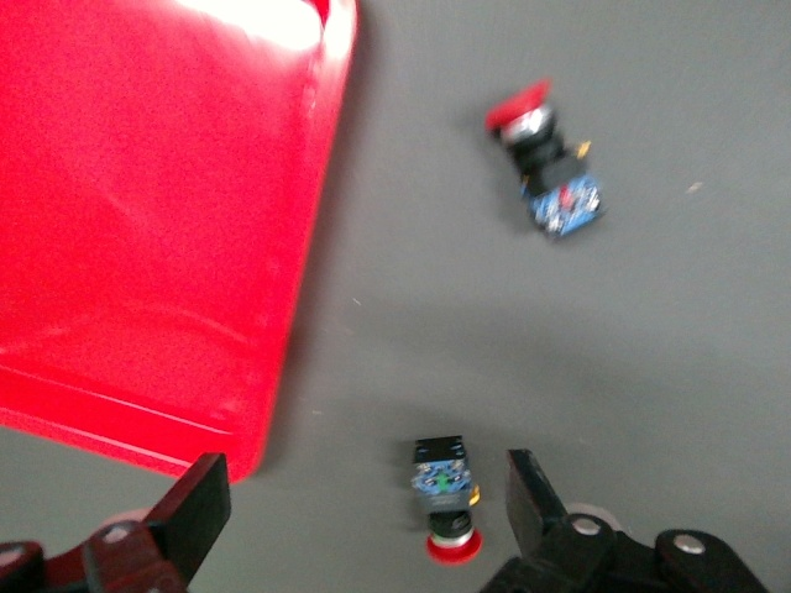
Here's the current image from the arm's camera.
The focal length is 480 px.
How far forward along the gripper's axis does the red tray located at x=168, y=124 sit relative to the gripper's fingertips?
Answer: Approximately 14.3cm
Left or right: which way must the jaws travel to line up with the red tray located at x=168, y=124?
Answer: Left
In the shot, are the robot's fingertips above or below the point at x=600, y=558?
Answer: Above
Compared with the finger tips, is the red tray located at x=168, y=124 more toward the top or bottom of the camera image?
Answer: Top
